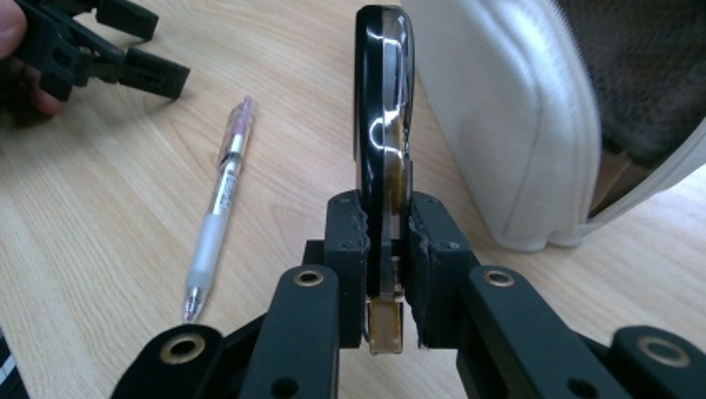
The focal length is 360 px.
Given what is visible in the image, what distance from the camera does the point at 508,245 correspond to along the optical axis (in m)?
0.166

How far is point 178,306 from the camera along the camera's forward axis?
165 mm

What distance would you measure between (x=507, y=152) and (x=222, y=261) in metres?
0.137

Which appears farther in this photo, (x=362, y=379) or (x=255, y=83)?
(x=255, y=83)

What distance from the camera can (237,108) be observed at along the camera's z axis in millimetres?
229

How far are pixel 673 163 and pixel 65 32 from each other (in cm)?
27.9

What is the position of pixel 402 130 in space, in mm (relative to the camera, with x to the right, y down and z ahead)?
(12, -17, 88)

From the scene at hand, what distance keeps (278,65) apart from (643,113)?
8.83 inches

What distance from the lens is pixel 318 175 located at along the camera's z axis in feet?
0.673

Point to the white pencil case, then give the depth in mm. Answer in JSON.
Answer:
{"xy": [508, 107], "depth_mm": 112}

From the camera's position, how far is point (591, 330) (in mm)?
147

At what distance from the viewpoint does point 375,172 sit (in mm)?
88

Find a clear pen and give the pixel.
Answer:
(218, 200)

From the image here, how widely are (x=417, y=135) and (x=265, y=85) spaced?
0.116m

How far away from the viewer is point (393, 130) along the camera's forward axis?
8.7cm

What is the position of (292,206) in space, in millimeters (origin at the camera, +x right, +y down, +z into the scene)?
(-32, 4, 194)

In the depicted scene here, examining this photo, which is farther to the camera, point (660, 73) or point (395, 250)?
point (660, 73)

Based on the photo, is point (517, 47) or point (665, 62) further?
point (665, 62)

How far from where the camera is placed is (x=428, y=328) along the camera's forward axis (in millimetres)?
77
